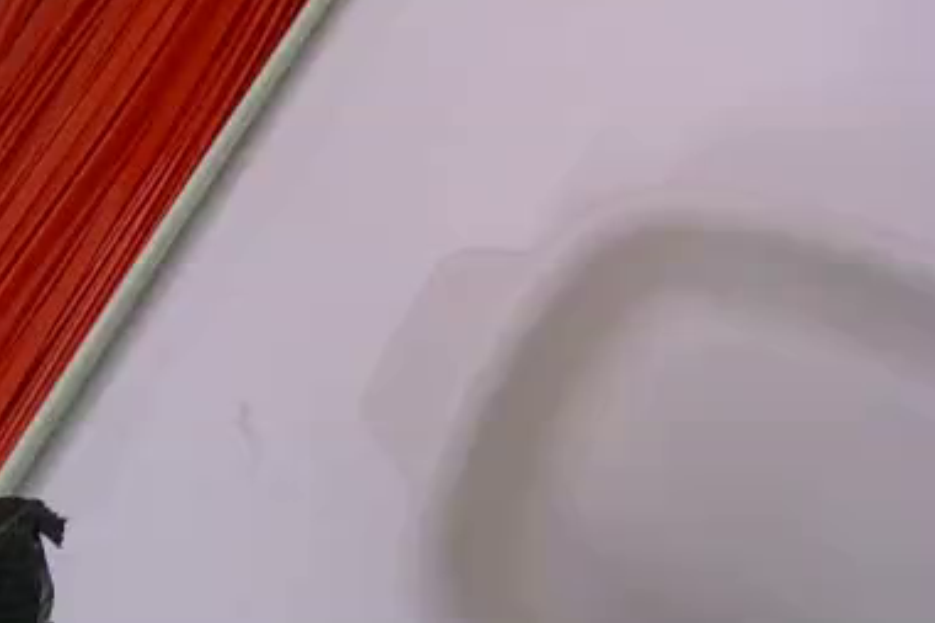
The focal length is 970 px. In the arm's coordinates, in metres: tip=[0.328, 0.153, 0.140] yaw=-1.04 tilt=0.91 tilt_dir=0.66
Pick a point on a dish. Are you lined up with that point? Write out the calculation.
Dish: pixel (827, 409)
Where the gripper would land if it went straight down: (631, 612)
Offset right in the image ≈ 0.057 m
Offset up in the image ≈ 0.050 m
Image right, in the arm's axes = (cos(yaw), sin(yaw)) = (cos(-1.04), sin(-1.04)) = (0.506, -0.862)
Image up, in the arm's axes = (-sin(yaw), cos(yaw)) = (0.862, 0.506)
Move = offset right × image right + offset up × image up = 0.057 × (0.506, -0.862) + 0.050 × (0.862, 0.506) = (0.072, -0.024) m
Goal = tip + move = (0.328, 0.153) + (0.072, -0.024) = (0.400, 0.129) m
Distance to move = √(0.072² + (-0.024)²) = 0.076 m
Lined up (within 0.02 m)? 0.076 ≥ 0.02, so no
